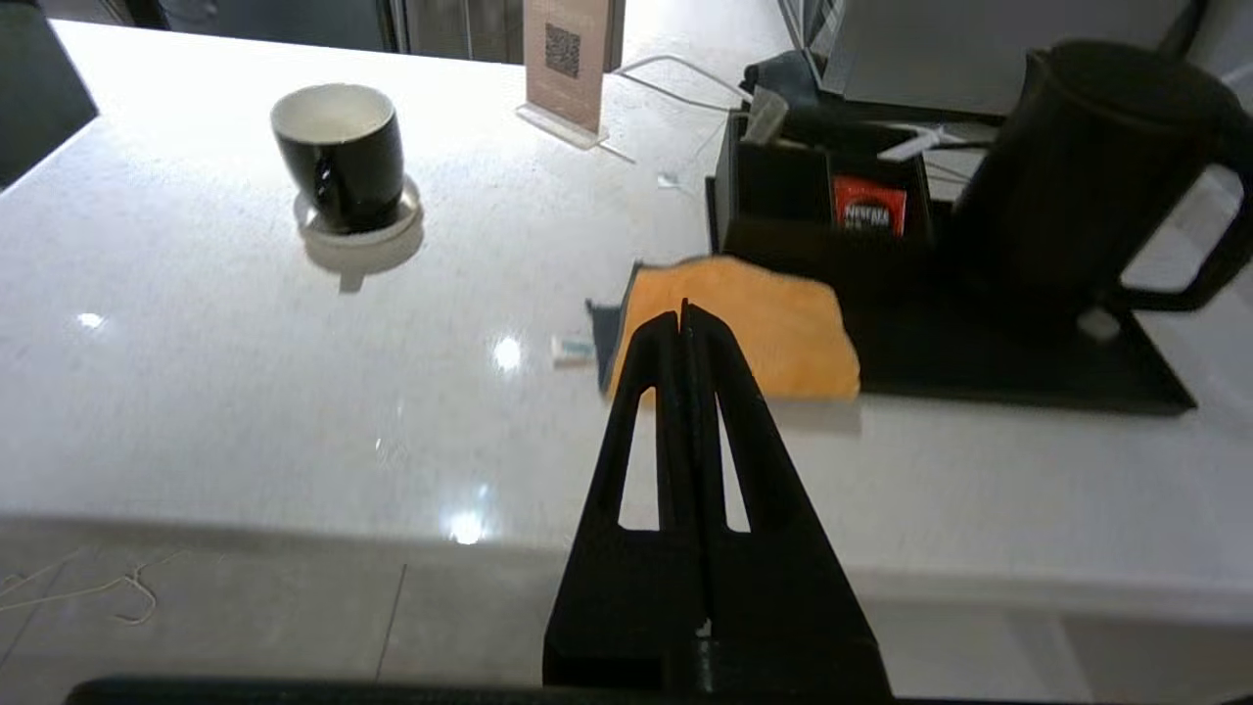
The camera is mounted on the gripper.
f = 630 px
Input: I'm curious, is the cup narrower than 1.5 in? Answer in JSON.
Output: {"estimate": false}
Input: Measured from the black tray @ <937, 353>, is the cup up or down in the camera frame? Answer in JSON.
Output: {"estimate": "up"}
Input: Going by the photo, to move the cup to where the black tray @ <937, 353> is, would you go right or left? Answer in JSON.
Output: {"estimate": "right"}
